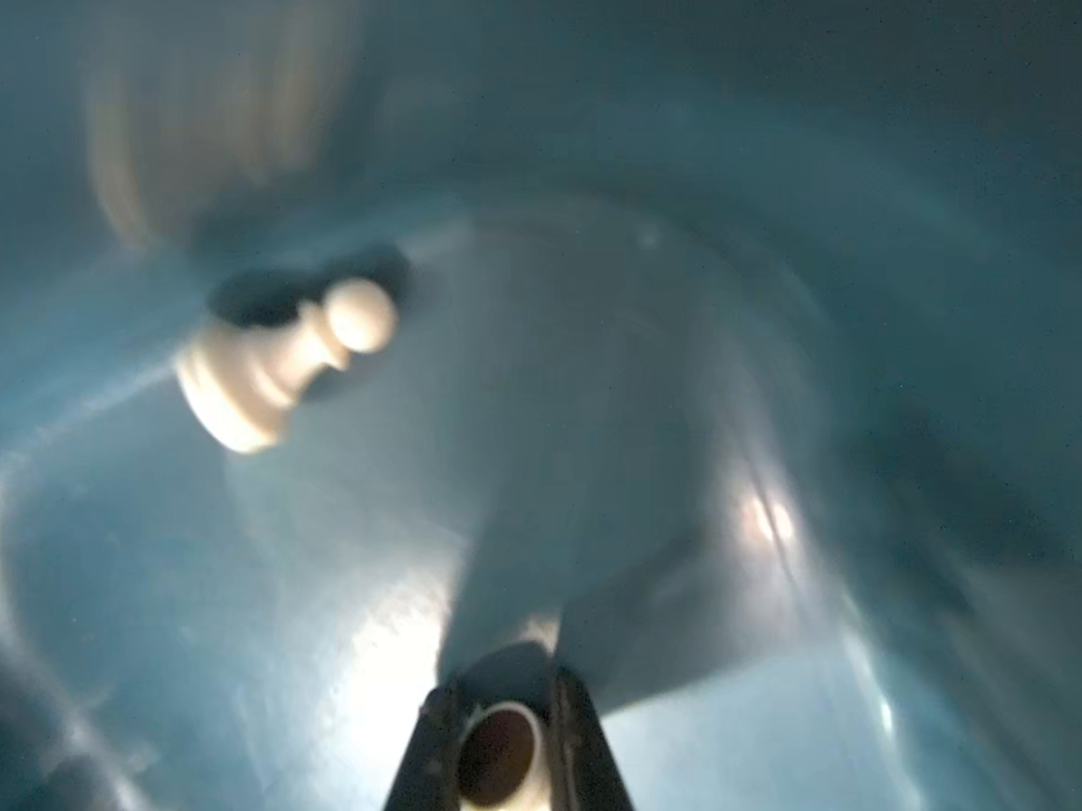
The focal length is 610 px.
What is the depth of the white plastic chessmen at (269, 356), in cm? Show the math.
True span ≈ 2.7 cm
Opposite edges: (199, 419), (357, 279)
Apparent span = √((357 - 199)² + (419 - 279)²) = 211 px
Distance = focal length × true span / apparent span = 610 × 2.7 / 211 = 7.8 cm
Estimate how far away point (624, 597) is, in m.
0.09
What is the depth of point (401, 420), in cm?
8.9
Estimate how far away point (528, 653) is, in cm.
9.6
